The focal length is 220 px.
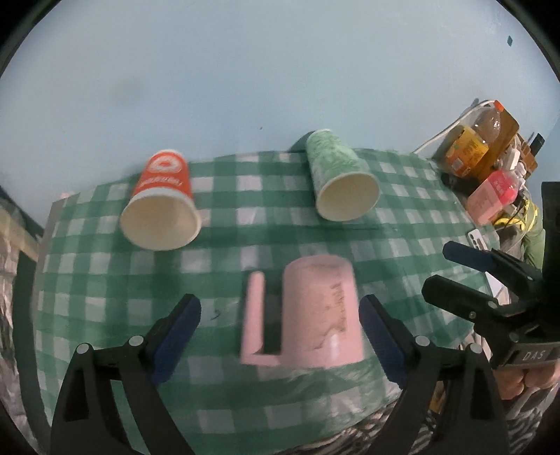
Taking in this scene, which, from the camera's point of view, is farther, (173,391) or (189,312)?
(173,391)

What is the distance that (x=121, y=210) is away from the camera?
246mm

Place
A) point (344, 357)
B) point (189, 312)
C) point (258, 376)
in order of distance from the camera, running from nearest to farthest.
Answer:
point (189, 312), point (344, 357), point (258, 376)

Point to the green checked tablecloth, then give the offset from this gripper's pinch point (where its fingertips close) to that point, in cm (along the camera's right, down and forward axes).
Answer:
(105, 280), offset (-21.2, 2.0, 6.6)

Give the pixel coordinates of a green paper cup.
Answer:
[340,182]

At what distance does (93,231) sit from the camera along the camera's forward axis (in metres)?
0.222

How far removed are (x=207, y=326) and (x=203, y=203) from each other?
0.513 ft

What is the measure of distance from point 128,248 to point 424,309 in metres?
0.405

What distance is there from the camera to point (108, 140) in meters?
0.215

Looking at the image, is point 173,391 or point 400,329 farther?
point 173,391

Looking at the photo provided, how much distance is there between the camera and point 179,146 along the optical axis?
0.280 meters

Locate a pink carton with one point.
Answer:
[494, 196]

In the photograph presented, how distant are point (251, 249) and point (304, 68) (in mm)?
248

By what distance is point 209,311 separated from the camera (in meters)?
0.206

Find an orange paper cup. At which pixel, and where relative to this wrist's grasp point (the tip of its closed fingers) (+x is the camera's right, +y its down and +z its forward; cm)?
[163, 203], offset (-11.4, -6.7, 6.0)

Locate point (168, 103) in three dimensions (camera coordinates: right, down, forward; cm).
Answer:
(-14.2, -17.1, 21.2)

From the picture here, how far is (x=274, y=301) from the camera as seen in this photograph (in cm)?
22.4

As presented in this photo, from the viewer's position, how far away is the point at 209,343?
0.190 metres

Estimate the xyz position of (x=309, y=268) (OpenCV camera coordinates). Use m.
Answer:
(0.027, 0.028, 0.180)

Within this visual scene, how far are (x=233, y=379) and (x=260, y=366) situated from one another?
0.031m

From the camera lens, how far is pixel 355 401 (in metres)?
0.176

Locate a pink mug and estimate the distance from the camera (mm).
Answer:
[320,312], 157 mm
